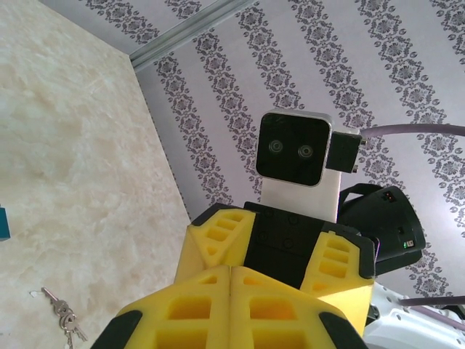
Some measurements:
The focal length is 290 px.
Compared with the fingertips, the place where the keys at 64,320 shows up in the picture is lower.
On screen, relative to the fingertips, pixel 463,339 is lower.
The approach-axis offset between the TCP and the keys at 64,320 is 15.5 centimeters.
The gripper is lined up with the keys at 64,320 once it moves 19.5 centimeters to the left and 22.7 centimeters down.
